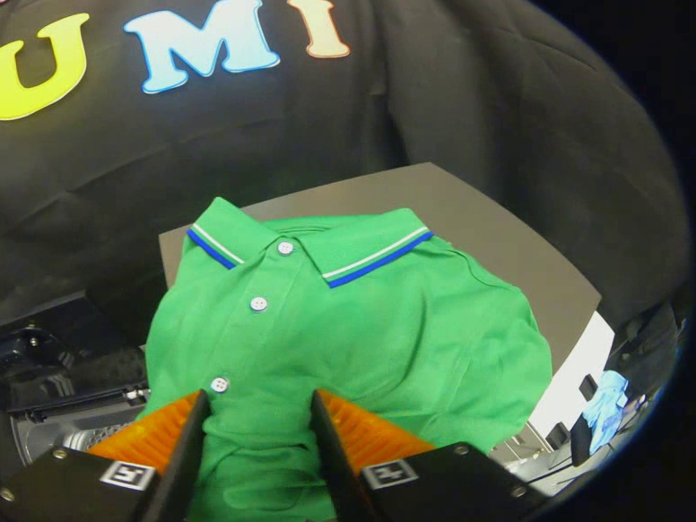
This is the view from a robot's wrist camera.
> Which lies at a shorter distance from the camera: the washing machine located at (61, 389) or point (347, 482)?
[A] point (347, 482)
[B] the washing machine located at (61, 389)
A
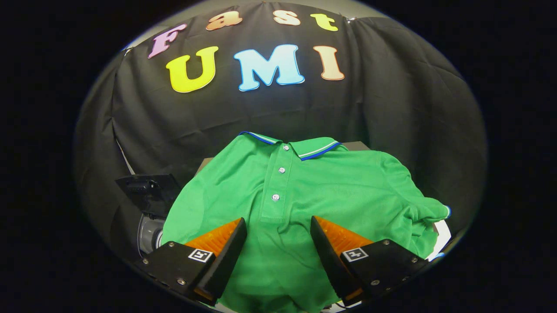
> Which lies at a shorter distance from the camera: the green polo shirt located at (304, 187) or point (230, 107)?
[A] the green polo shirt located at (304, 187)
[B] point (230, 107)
A
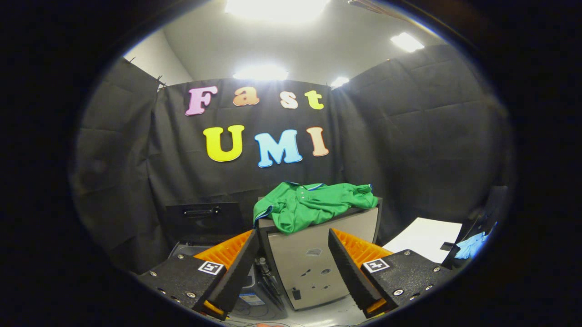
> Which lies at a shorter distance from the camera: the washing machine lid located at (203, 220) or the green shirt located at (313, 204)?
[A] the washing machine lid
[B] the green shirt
B
